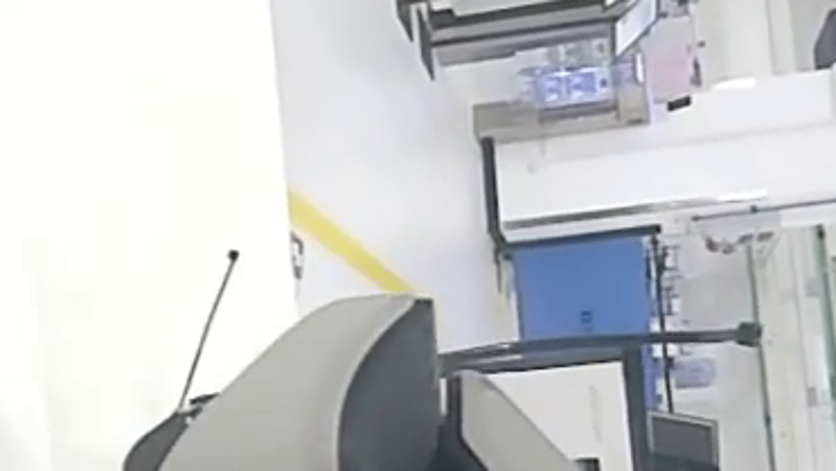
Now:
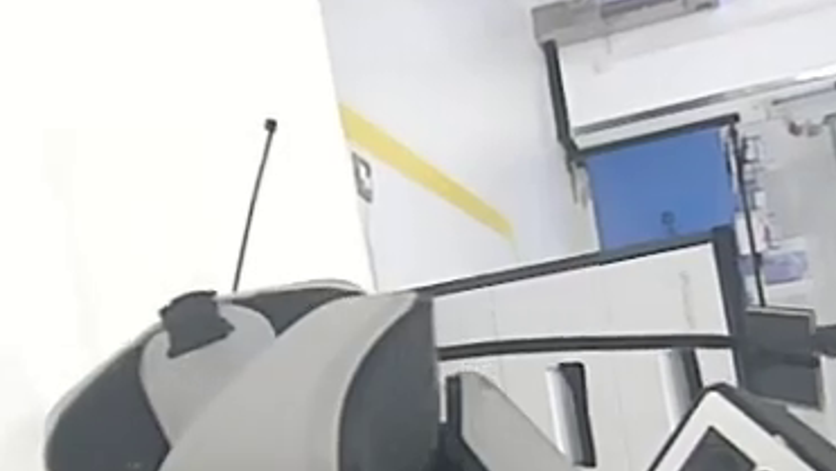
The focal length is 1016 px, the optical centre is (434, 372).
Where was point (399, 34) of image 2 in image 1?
[344, 121]
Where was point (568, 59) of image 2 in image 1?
[504, 156]
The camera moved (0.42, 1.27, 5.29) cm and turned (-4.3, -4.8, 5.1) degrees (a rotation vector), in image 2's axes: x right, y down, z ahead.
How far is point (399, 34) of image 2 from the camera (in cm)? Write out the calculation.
In image 1: (344, 121)
Lens distortion: small
With the camera's turn undone = (344, 121) rotated by (4.3, 4.8, -5.1) degrees = (403, 45)
Disparity in y = 45 - 34 = 11 px
Pixels from centre = 45 - 372 = -327 px
Depth = (focal length · move down - pixels from centre · move ahead) / disparity = (1016 · 1.27 - (-327) · 5.29) / 11 = (1290.32 - (-1729.83)) / 11 = 3020.15 / 11 = 274.6 cm
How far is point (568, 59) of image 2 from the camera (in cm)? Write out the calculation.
In image 1: (504, 156)
Lens distortion: small
With the camera's turn undone = (504, 156) rotated by (4.3, 4.8, -5.1) degrees = (569, 63)
Disparity in y = 63 - 59 = 4 px, too small to triangulate
Depth by eye ≈ 427.7 cm
